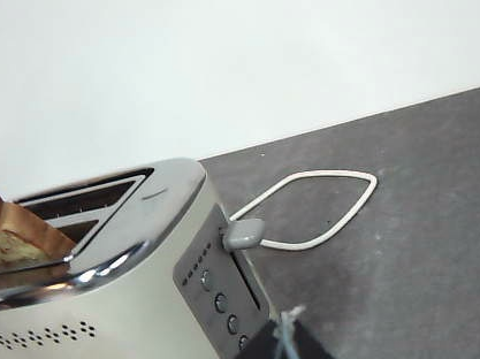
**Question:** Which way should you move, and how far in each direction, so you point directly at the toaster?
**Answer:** 10.6 centimetres left; 9.6 centimetres down

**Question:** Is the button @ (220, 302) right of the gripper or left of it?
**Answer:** left

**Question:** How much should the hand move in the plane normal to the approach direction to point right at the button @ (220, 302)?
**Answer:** 4.9 centimetres left; 10.3 centimetres down

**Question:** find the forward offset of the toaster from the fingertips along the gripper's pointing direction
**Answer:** approx. 14.8 centimetres

